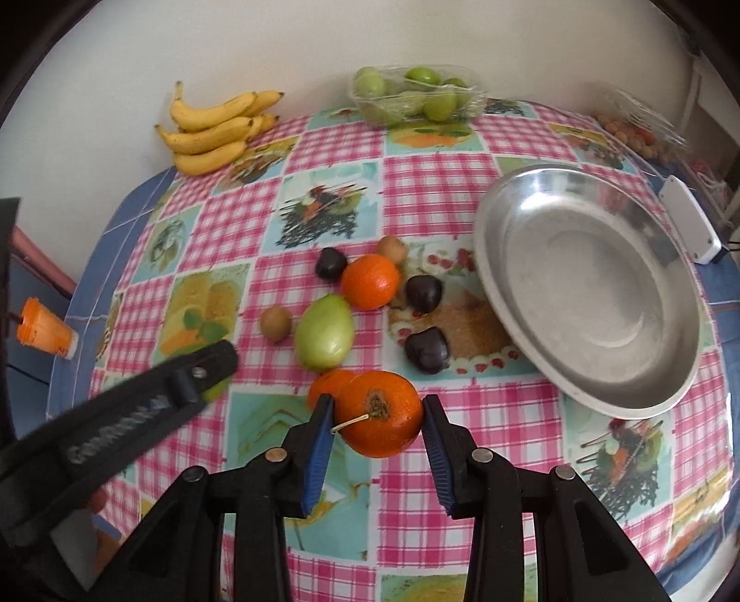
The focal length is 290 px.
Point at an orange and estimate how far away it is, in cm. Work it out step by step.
Position in the image: (371, 279)
Opposite edges: (345, 298), (395, 266)
Size in the image = √((395 - 345)² + (298 - 266)²) = 59 px
True size ≈ 4.0 cm
Distance from the camera = focal length · true size / size in the image = 290 · 4.0 / 59 = 19.7 cm
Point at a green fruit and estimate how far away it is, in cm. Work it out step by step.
Position in the image: (324, 331)
Opposite edges: (294, 335), (353, 329)
Size in the image = √((353 - 294)² + (335 - 329)²) = 59 px
True size ≈ 3.8 cm
Distance from the camera = focal length · true size / size in the image = 290 · 3.8 / 59 = 18.7 cm
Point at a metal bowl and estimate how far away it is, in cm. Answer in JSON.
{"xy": [589, 285], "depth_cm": 18.7}
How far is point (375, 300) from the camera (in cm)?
18.9
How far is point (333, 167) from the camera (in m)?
0.290
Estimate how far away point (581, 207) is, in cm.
21.3
